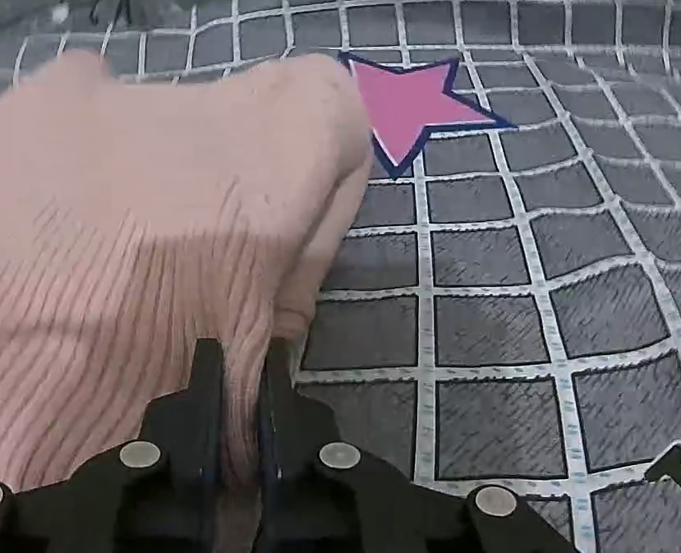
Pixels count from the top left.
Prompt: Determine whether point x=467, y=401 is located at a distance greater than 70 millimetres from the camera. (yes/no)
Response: Yes

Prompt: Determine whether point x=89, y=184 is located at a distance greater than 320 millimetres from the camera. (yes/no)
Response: No

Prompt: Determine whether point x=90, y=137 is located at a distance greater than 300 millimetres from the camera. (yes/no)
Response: No

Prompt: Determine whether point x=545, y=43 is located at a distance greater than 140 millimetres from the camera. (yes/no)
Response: Yes

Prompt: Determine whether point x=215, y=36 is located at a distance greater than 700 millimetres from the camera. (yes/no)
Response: No

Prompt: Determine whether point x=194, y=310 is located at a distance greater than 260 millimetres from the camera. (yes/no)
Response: No

